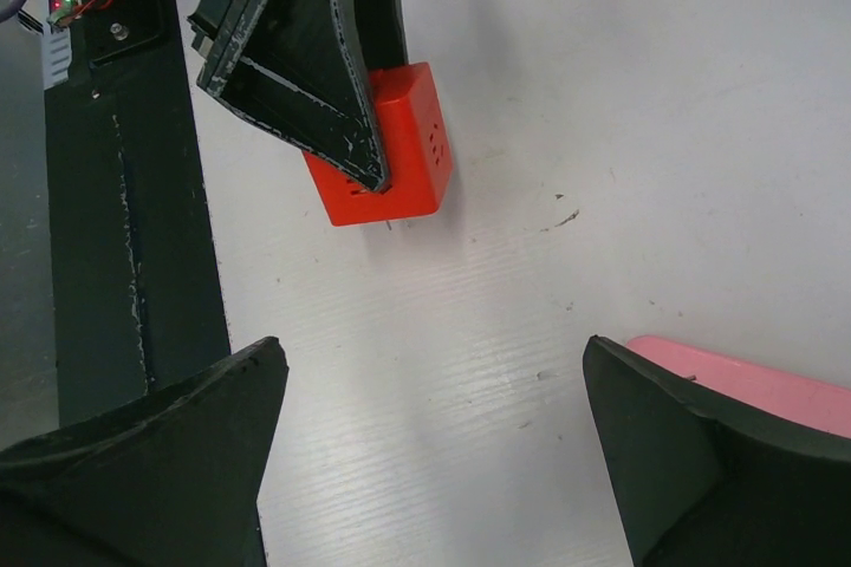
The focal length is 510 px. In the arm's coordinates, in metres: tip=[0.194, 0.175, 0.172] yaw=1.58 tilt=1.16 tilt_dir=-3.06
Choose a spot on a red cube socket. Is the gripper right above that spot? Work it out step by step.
Red cube socket: pixel (407, 100)
Going straight down, the gripper lands at: (483, 390)
Gap right in the picture ≈ -0.020 m
Gap up in the picture ≈ 0.115 m
Picture right, in the arm's axes = (cos(yaw), sin(yaw)) = (cos(1.58), sin(1.58)) = (-0.009, 1.000)
Picture up, in the arm's axes = (-sin(yaw), cos(yaw)) = (-1.000, -0.009)
Move = gap right · picture right + gap up · picture up = -0.020 · (-0.009, 1.000) + 0.115 · (-1.000, -0.009) = (-0.115, -0.021) m
Goal = tip + move = (0.194, 0.175) + (-0.115, -0.021) = (0.079, 0.154) m
Distance to move = √((-0.115)² + (-0.021)²) = 0.117 m
Lined up (within 0.02 m)? 0.117 ≥ 0.02, so no
